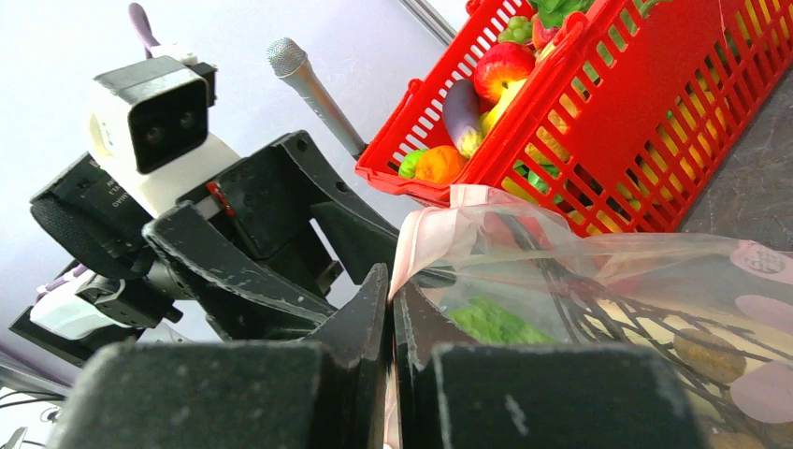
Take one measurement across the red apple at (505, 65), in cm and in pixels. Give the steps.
Physical size ≈ 7.7 cm
Opposite edges: (476, 89), (528, 47)
Apparent size = √((528 − 476)² + (89 − 47)²) = 67 px
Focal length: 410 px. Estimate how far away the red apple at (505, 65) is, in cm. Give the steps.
Distance from the camera = focal length × physical size / apparent size = 410 × 7.7 / 67 = 47.1 cm
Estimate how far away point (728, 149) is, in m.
0.39
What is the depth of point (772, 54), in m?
0.38
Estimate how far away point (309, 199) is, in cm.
23.1
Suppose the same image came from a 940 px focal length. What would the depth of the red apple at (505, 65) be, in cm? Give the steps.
Distance from the camera = focal length × physical size / apparent size = 940 × 7.7 / 67 = 108.0 cm
